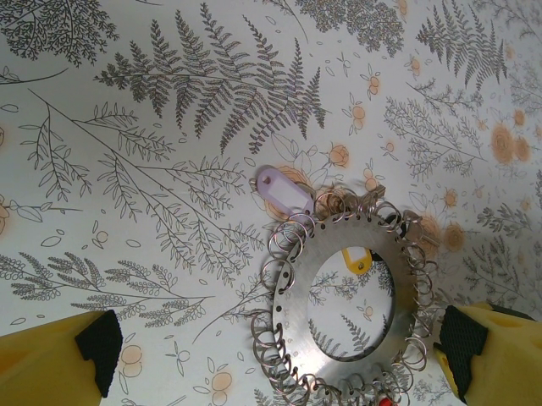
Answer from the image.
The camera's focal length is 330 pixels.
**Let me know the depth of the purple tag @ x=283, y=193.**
Around 23cm

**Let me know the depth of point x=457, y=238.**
Around 32cm

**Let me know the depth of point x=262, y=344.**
Around 22cm

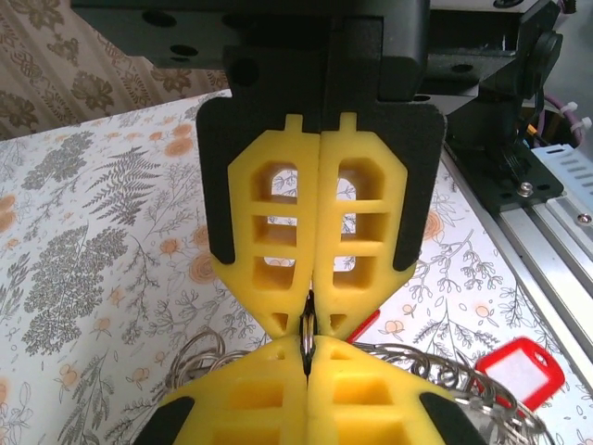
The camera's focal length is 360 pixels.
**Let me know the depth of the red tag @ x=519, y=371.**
Around 24cm

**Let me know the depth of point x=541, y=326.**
Around 26cm

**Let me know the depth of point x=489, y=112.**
Around 34cm

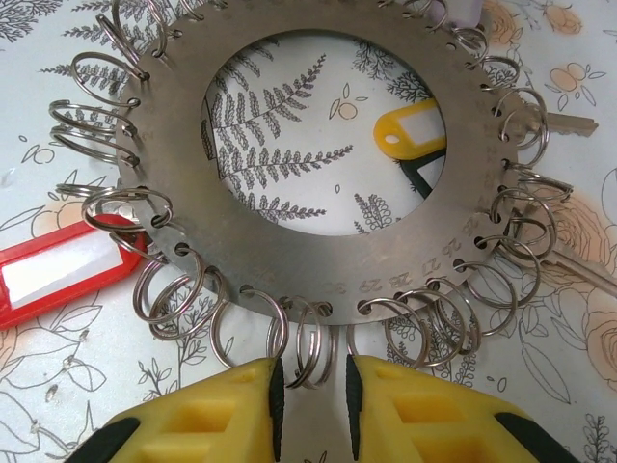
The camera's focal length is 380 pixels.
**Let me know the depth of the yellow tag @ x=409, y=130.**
Around 14cm

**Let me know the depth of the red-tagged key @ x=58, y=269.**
Around 11cm

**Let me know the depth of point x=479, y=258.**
Around 12cm

